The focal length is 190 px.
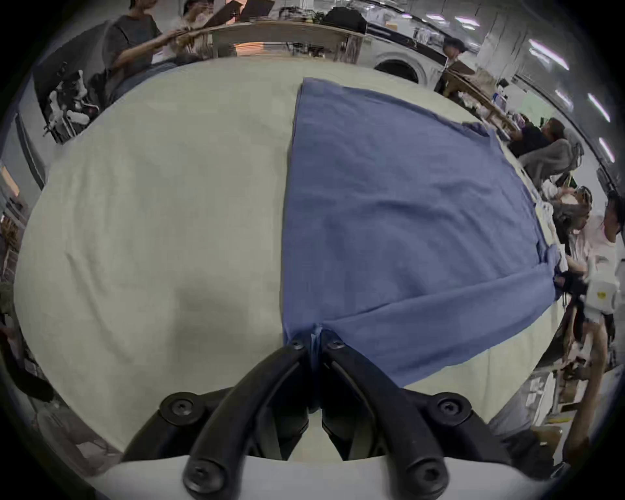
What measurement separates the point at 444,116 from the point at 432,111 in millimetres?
50

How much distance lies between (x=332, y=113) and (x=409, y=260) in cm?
20.3

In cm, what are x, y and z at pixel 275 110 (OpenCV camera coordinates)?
(-4.5, -17.2, 18.3)

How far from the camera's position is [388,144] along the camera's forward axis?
186 mm

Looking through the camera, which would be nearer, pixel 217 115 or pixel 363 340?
pixel 363 340

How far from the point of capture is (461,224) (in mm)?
173

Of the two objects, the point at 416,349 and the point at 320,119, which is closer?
the point at 416,349

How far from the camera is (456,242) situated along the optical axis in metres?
0.166

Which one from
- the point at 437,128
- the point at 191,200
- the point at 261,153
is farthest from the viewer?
the point at 437,128

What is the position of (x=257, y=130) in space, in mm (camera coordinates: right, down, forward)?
(-57, -126, 163)

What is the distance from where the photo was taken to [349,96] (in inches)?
8.98

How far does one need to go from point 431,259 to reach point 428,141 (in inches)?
7.47

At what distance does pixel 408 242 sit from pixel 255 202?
0.137 meters

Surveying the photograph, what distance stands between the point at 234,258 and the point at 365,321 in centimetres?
10.9

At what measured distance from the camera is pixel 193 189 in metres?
0.127

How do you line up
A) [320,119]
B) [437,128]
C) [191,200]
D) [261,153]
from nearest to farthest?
[191,200], [261,153], [320,119], [437,128]

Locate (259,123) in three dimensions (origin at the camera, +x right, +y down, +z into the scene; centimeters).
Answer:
(-5.9, -14.1, 16.8)

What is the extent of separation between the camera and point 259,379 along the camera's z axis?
2.49 inches

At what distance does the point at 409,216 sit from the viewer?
16.3 centimetres

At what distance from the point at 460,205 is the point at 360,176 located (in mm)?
140

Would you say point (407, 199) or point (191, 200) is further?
point (407, 199)

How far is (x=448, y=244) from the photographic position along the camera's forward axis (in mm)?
165

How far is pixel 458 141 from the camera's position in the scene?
0.255 meters
